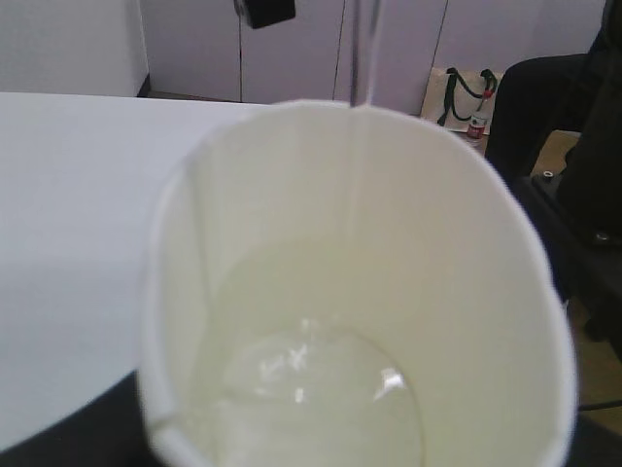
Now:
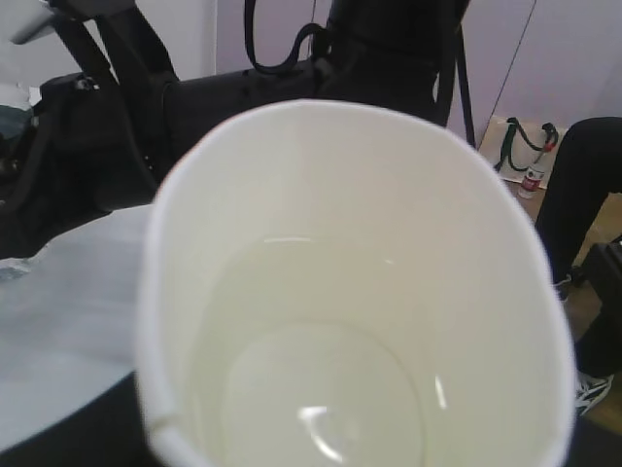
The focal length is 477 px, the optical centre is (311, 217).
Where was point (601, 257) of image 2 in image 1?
[527, 190]
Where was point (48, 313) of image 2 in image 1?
out of view
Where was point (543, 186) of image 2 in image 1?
[487, 132]
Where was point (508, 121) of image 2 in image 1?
[448, 72]
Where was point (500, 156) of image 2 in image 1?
[443, 108]
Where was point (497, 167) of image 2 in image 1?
[441, 120]
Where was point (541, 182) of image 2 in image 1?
[485, 129]
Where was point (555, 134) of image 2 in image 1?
[493, 80]
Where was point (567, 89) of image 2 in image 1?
[499, 33]
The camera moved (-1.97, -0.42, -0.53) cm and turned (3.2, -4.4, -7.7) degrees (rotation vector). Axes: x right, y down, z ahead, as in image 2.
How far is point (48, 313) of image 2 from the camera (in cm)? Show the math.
In image 1: out of view, so can't triangulate
Depth by eye ≈ 27.1 cm
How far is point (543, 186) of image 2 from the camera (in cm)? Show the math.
In image 1: (487, 132)
Lens distortion: small
With the camera's turn undone = (487, 132) rotated by (-3.2, 4.4, 7.7) degrees = (537, 184)
Parallax in x = 537 - 543 = -6 px, too small to triangulate
Depth by eye ≈ 189.7 cm
